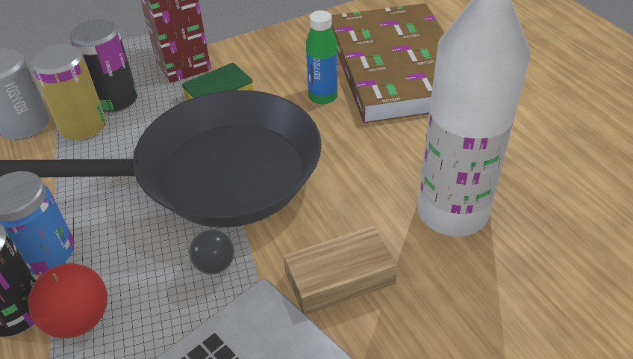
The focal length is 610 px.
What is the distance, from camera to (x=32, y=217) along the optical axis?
649mm

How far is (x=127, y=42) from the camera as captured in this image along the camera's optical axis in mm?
1047

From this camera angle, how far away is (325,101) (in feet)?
2.987

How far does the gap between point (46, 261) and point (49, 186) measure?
0.500 feet

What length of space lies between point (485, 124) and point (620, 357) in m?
0.270

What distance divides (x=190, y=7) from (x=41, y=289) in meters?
0.468

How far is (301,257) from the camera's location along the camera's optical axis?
67.2 cm

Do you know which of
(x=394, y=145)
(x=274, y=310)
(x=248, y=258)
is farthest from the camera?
(x=394, y=145)

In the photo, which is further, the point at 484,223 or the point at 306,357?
the point at 484,223

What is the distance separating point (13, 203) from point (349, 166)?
0.405 meters

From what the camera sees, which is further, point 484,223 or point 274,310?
point 484,223

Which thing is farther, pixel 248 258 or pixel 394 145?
pixel 394 145

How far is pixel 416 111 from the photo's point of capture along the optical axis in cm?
88.5

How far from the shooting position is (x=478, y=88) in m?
0.577

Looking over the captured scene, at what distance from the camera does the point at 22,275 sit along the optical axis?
0.624 metres

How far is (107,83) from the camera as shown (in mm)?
873

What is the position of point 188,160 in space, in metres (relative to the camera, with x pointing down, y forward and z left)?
(-0.026, 0.830, 0.173)

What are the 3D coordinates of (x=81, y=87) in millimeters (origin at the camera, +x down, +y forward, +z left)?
(-122, 819, 313)

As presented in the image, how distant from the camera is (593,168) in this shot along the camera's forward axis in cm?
80.2

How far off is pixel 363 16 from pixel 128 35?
1.601 metres

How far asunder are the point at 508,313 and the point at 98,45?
24.45 inches

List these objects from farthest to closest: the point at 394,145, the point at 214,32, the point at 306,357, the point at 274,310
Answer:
the point at 214,32
the point at 394,145
the point at 274,310
the point at 306,357

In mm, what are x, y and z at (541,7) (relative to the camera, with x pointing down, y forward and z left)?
(-303, 1086, -399)
